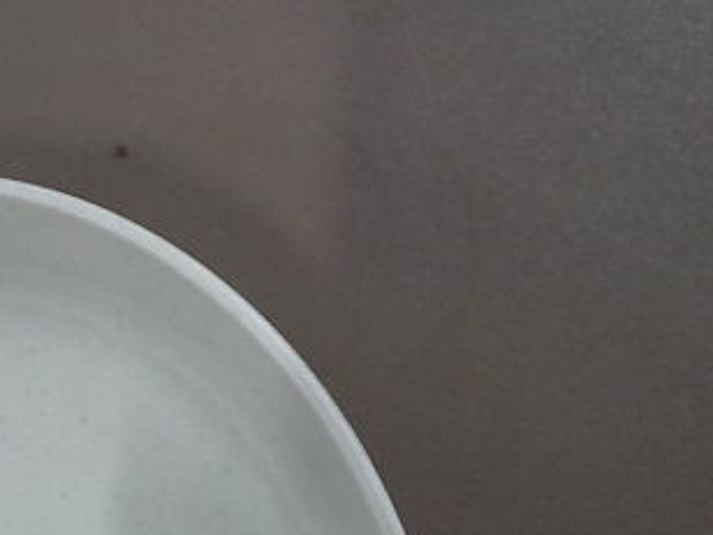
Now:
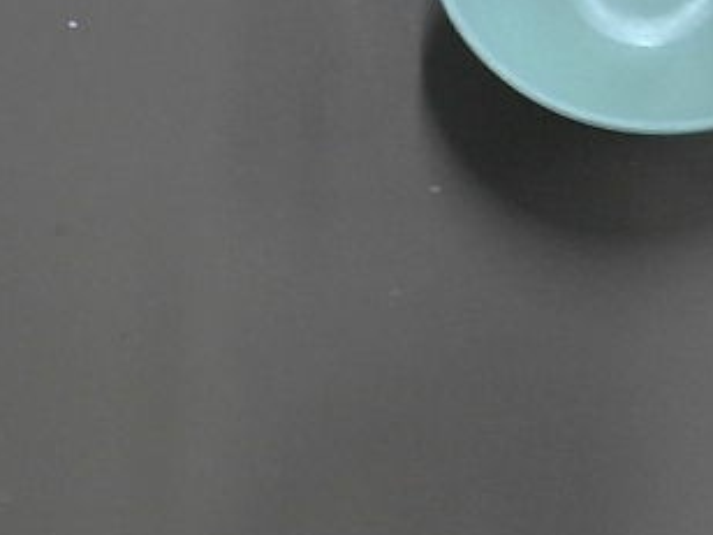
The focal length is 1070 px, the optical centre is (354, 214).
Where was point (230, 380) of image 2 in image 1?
[423, 400]
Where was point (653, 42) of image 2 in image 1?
out of view
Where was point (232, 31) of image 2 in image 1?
out of view
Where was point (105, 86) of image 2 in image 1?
out of view
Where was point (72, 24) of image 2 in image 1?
out of view
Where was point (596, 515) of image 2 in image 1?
out of view
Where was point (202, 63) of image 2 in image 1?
out of view
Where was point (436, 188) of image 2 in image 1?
out of view
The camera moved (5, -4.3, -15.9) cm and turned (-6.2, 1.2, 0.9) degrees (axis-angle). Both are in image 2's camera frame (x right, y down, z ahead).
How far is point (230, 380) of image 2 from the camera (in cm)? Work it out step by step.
Same point in image 1: (423, 400)
Lens distortion: small
Without the rotation = (423, 400) rotated by (6.2, -1.2, -0.9) degrees = (402, 281)
Disparity in x = 402 − 230 = 172 px
Pixels from centre = 402 − 354 = 48 px
Depth = (focal length × move right − pixels from centre × move ahead) ÷ disparity = (1070 × 5 − 48 × (-15.9)) ÷ 172 = (5350 − (-763.2)) ÷ 172 = 6113.2 ÷ 172 = 35.5 cm
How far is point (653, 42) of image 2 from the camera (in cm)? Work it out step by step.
Same point in image 1: out of view, so can't triangulate
Depth ≈ 33.7 cm
